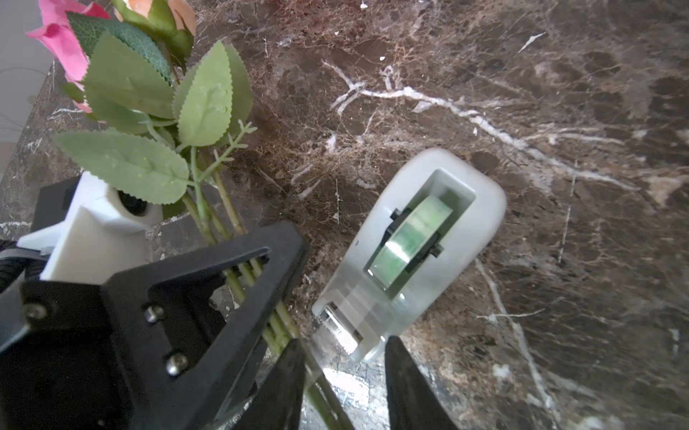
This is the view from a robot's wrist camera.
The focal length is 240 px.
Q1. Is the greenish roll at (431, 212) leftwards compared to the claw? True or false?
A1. false

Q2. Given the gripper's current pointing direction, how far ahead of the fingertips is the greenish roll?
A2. about 0.034 m

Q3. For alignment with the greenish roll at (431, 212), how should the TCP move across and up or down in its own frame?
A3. right by 0.039 m; up by 0.040 m

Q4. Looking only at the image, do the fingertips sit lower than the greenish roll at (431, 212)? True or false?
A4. true

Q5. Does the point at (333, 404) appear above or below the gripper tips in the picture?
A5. below

